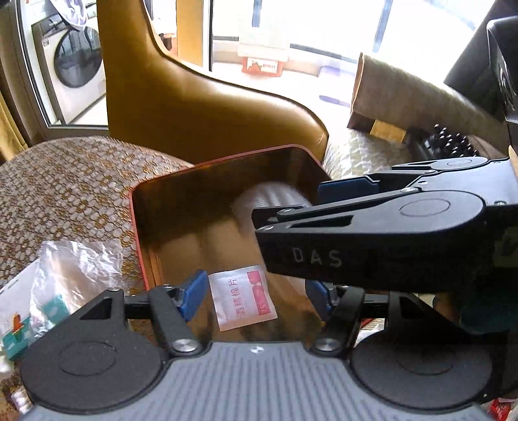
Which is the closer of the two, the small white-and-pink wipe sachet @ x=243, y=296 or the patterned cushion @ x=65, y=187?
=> The small white-and-pink wipe sachet.
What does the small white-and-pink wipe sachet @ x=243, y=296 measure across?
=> Just about 4.5 centimetres.
